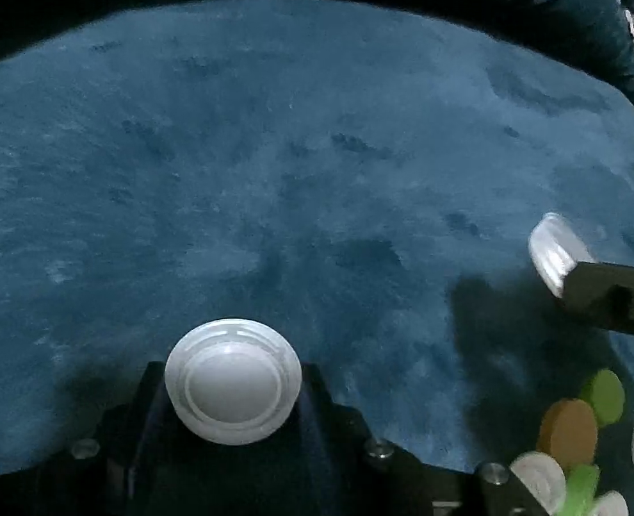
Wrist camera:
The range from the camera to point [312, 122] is 8.6 inches.
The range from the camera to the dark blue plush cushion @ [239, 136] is 7.9 inches.
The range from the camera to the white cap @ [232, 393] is 4.5 inches.
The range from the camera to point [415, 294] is 6.8 inches.
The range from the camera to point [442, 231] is 7.9 inches.
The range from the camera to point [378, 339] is 6.2 inches.
